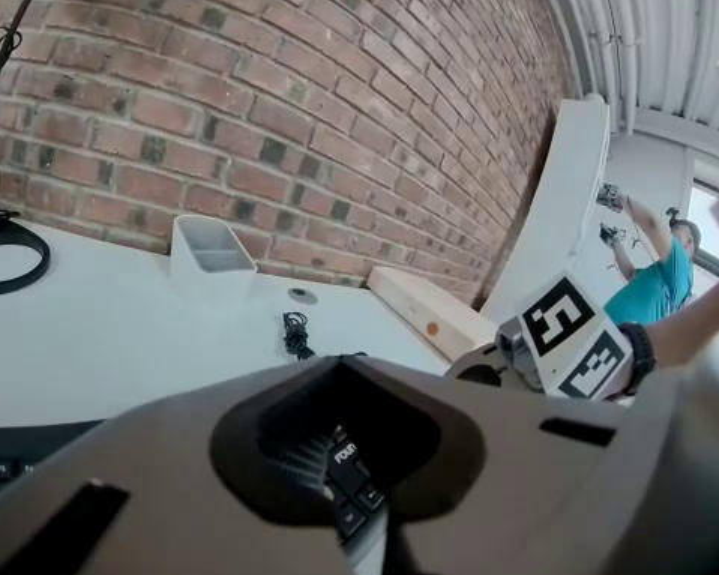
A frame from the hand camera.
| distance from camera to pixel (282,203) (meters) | 0.390 |
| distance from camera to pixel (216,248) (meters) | 0.332 |
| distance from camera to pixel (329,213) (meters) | 0.457 |
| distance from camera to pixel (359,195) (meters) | 0.473 |
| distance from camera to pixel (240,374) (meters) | 0.206 |
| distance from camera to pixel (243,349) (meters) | 0.237 |
